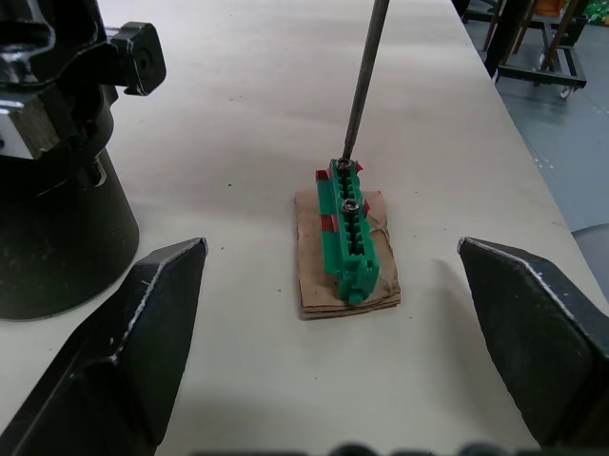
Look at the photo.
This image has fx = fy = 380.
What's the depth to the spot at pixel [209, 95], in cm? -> 18.6 cm
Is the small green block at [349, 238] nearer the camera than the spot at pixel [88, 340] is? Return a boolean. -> false
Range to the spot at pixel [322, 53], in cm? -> 22.7 cm
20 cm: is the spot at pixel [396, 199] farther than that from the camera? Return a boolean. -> false
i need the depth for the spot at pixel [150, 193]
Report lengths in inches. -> 5.2 in
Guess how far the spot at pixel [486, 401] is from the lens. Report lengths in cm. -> 8.3 cm
